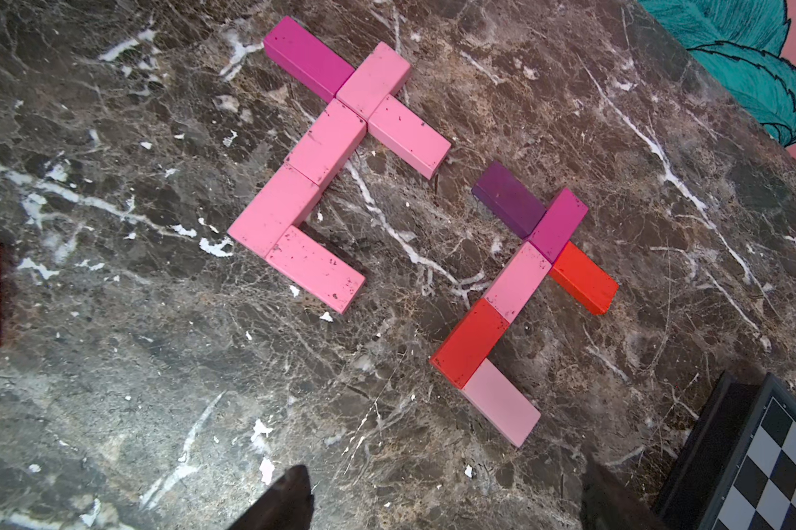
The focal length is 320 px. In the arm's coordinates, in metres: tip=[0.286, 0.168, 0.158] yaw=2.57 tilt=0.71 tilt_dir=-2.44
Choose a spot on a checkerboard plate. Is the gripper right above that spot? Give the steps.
Checkerboard plate: at (787, 498)
Going straight down, the gripper lands at: (396, 413)
Gap right in the image ≈ 0.322 m
Gap up in the image ≈ -0.065 m
Image right, in the arm's axes = (cos(yaw), sin(yaw)) = (cos(2.57), sin(2.57)) = (-0.841, 0.541)
Image up, in the arm's axes = (-sin(yaw), cos(yaw)) = (-0.541, -0.841)
Move = gap right × image right + gap up × image up = 0.322 × (-0.841, 0.541) + (-0.065) × (-0.541, -0.841) = (-0.236, 0.229) m
Target = tip + move = (0.286, 0.168) + (-0.236, 0.229) = (0.050, 0.397) m
Distance to move = √((-0.236)² + 0.229²) = 0.329 m
Lined up (within 0.02 m)? 0.329 ≥ 0.02, so no
